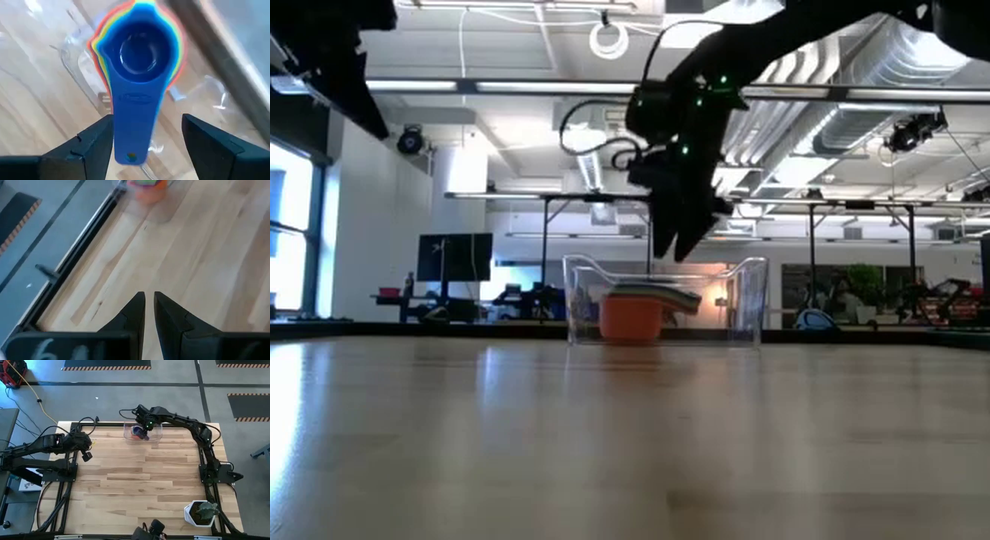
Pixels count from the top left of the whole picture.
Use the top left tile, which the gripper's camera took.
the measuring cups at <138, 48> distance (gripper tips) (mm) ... 60
